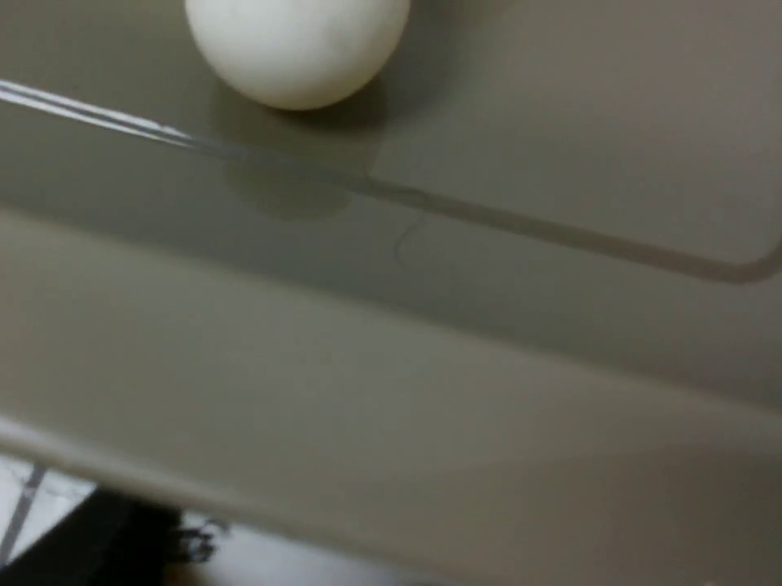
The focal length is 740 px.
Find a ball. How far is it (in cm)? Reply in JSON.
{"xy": [295, 51], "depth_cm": 12.0}
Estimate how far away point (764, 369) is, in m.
0.132
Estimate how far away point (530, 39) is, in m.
0.153
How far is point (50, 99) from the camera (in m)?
0.149
